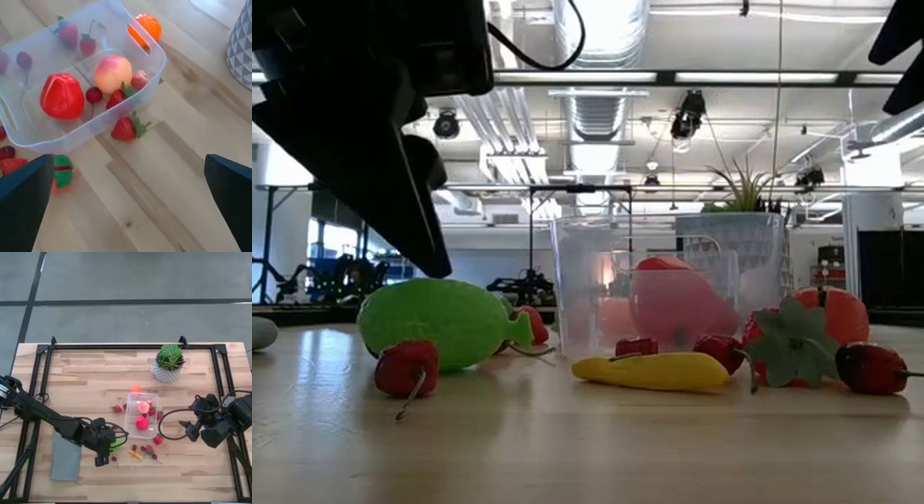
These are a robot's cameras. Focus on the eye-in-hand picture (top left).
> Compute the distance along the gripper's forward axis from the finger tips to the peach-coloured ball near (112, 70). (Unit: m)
About 0.214 meters, forward only.
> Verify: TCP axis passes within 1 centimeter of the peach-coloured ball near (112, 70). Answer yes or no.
no
